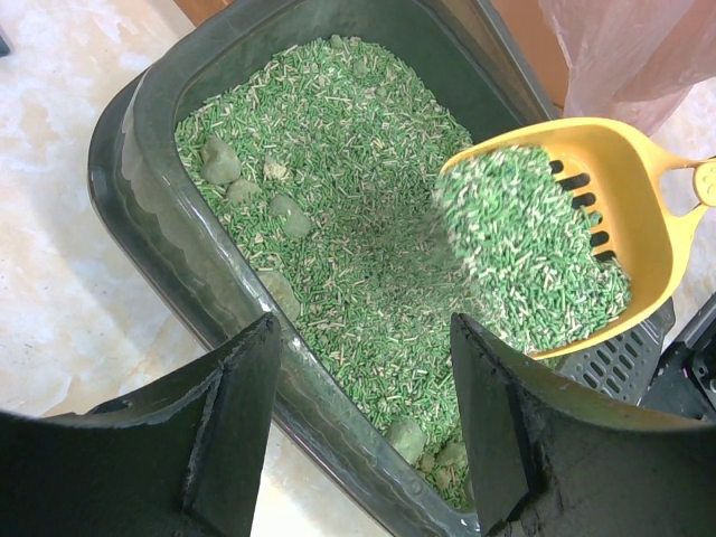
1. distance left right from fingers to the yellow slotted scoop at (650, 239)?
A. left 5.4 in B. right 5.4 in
B.
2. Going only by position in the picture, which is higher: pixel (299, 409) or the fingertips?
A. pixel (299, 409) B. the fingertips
B.
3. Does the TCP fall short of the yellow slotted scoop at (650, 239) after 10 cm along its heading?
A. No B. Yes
A.
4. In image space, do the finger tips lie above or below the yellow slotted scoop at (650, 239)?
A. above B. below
B.
